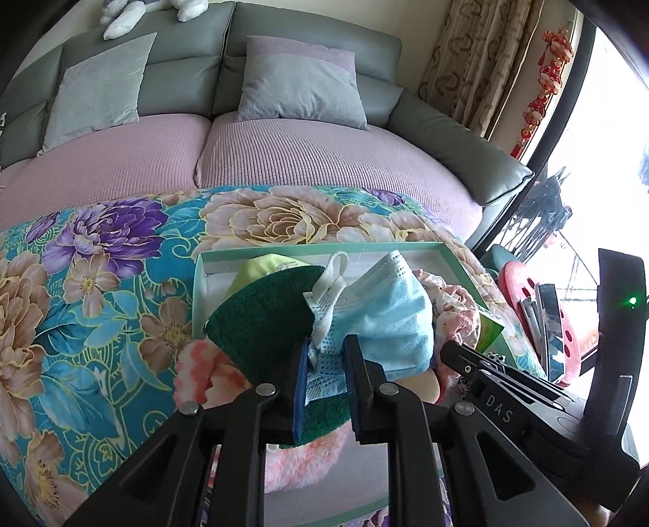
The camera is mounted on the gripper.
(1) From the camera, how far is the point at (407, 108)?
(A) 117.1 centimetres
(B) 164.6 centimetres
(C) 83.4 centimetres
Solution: C
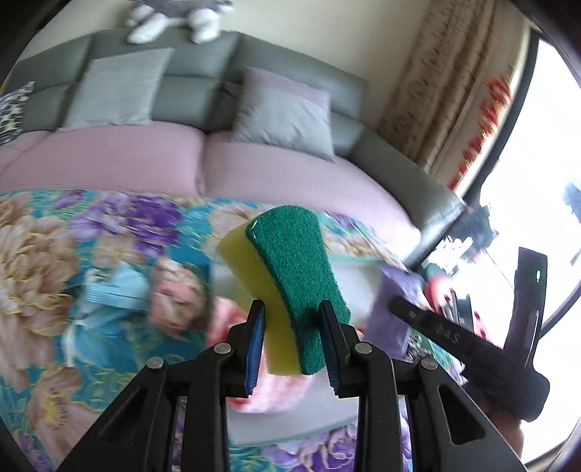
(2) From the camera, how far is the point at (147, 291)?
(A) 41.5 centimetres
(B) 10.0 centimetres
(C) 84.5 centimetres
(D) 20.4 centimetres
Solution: D
